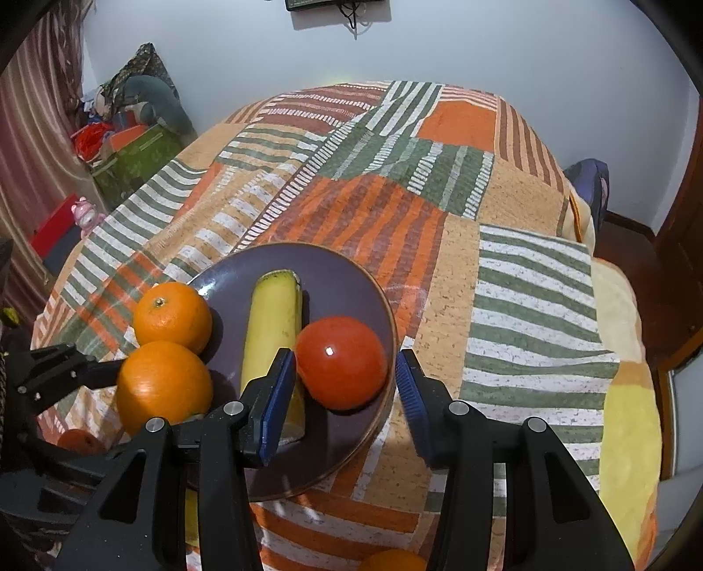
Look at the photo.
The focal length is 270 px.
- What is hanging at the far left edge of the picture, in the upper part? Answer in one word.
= Curtain
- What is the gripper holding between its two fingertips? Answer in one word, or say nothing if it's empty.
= Nothing
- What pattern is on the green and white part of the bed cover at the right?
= Wavy stripes
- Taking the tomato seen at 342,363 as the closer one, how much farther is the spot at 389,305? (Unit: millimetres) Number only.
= 67
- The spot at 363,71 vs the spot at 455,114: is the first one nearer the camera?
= No
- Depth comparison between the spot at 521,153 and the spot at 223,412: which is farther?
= spot at 521,153
